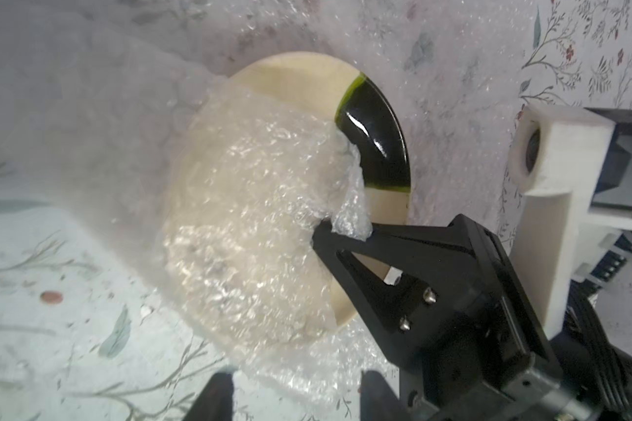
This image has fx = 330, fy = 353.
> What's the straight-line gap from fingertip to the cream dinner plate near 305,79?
About 14cm.
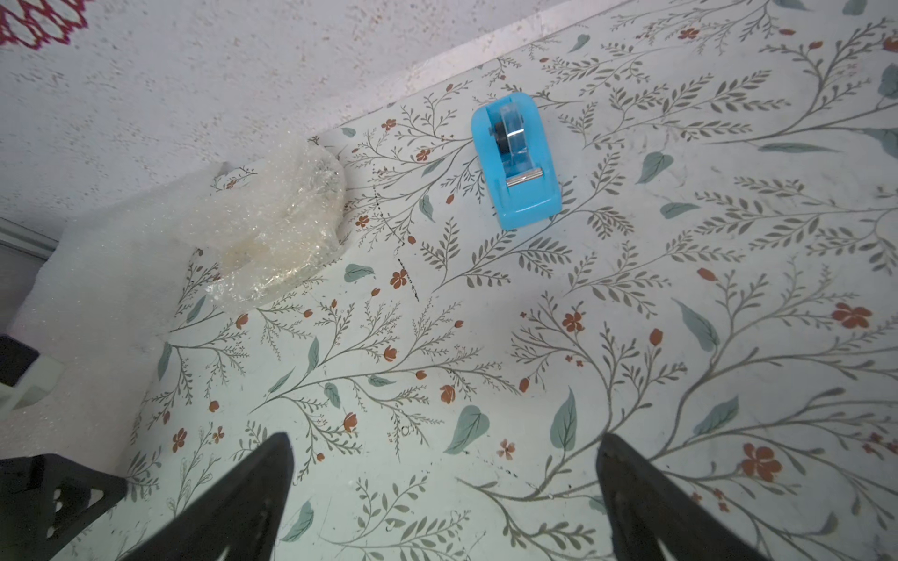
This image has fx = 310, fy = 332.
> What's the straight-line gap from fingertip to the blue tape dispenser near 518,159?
About 21cm.
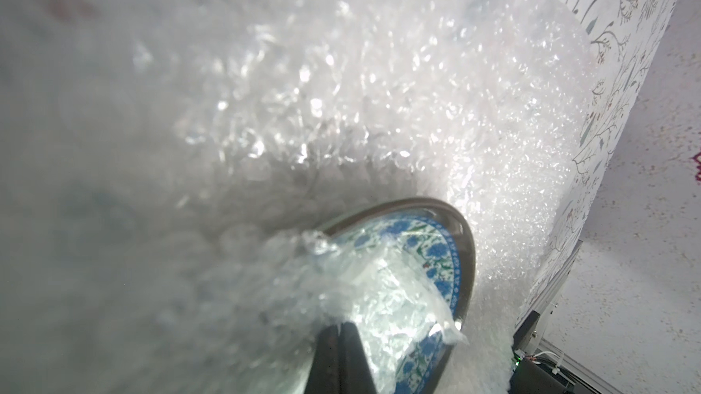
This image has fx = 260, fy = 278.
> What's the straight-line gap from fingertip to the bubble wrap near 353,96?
About 8cm.
